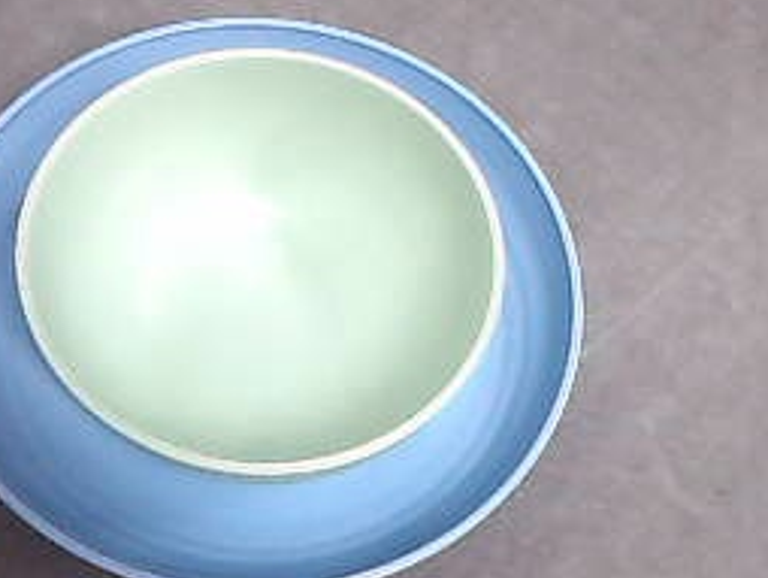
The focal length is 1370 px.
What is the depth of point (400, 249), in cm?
43.8
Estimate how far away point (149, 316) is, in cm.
44.0
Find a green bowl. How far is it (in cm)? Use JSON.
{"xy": [258, 255], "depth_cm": 45.5}
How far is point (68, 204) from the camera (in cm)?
41.4
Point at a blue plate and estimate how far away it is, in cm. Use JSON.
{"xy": [164, 522], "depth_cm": 39.7}
